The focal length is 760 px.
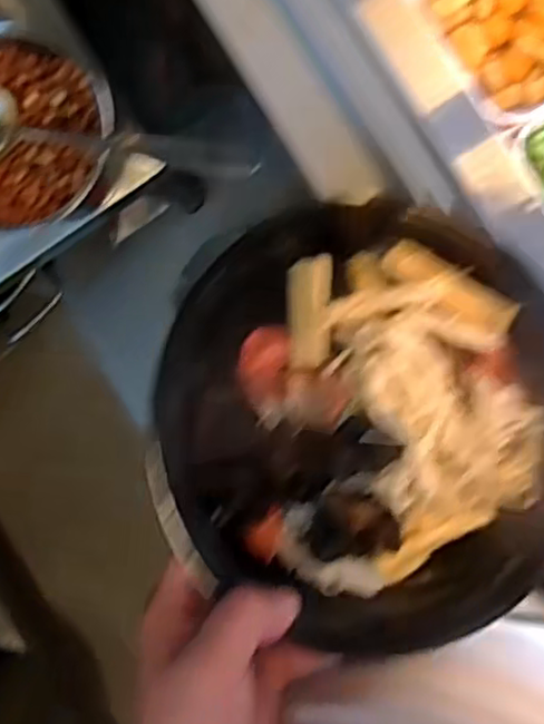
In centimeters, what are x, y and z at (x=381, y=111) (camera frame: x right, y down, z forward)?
(7.2, -16.6, 49.6)

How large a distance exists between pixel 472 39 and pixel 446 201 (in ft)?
0.67

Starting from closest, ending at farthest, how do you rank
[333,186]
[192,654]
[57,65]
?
[192,654], [333,186], [57,65]

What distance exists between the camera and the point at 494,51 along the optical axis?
0.63 m

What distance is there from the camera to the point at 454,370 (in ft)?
1.43

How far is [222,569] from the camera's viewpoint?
0.42 meters

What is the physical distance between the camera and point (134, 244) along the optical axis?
4.574 feet

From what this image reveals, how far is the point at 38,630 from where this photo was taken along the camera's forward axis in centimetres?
144.3

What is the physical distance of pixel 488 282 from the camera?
1.442 ft

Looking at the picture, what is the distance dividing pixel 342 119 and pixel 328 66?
37 millimetres

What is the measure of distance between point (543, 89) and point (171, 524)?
0.46 metres

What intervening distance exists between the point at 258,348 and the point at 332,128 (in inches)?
6.81

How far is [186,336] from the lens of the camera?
41.2cm

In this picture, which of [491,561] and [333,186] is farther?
[333,186]

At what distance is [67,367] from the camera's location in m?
1.57

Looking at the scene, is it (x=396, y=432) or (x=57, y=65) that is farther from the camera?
(x=57, y=65)

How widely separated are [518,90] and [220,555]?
17.29 inches

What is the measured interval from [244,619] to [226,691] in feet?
0.10

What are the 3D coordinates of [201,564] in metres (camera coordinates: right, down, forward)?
(-0.039, 0.105, 0.414)

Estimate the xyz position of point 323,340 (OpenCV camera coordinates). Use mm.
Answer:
(28, -13, 428)

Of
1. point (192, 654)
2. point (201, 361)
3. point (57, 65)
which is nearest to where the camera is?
point (192, 654)

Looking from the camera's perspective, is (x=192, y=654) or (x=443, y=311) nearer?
(x=192, y=654)

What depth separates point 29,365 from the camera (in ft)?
5.12
